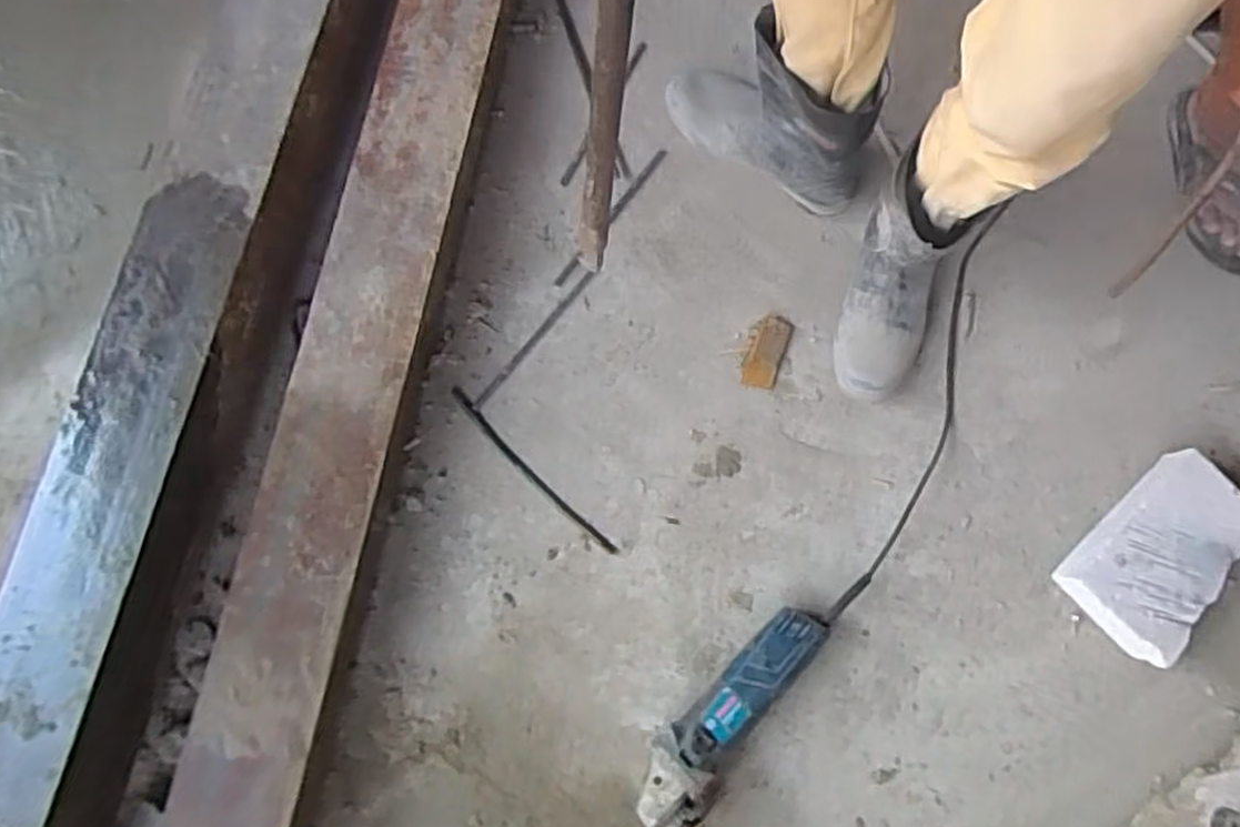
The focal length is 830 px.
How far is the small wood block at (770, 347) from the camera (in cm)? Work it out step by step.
Edge pixels: (778, 314), (753, 389)
Actual size: about 9.4 cm
Size in pixels = sqrt((778 - 753)^2 + (389 - 314)^2) = 79 px
Depth = focal length * actual size / size in pixels = 830 * 9.4 / 79 = 98.8 cm
